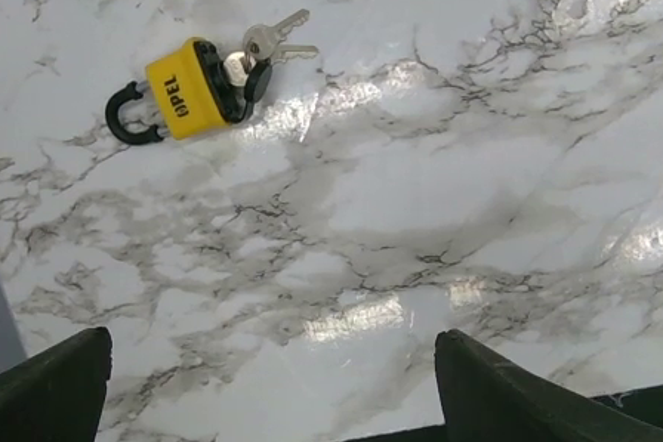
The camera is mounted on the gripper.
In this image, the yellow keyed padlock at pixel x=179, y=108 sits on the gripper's left.
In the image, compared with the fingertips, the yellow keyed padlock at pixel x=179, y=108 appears higher.
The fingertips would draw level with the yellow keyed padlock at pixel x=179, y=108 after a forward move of 7.4 in.
